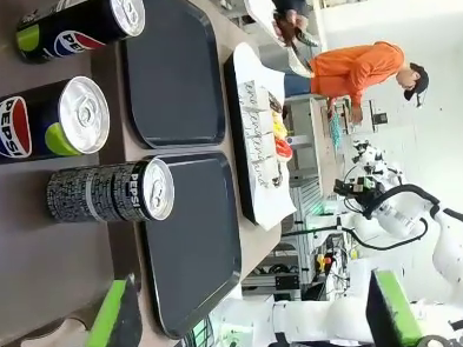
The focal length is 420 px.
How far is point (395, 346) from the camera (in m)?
0.10
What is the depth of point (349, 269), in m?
2.67
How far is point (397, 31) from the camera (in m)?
4.15
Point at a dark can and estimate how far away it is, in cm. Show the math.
Pixel: (124, 191)
Opposite edges: (108, 165), (112, 220)
Size in the image = sqrt((112 - 108)**2 + (220 - 165)**2) = 55 px
Physical size ~ 4.7 cm
Depth = focal length * physical size / size in the image = 420 * 4.7 / 55 = 35.9 cm
